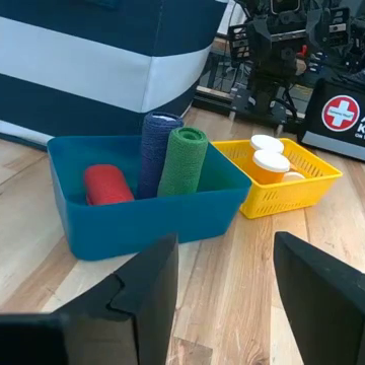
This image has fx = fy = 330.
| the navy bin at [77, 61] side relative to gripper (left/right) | left |
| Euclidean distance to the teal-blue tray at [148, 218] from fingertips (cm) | 19 |
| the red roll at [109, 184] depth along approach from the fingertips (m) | 0.22 |
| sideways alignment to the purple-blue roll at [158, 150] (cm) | left by 5 |
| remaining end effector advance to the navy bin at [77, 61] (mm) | 289 |
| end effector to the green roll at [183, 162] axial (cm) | 20 |
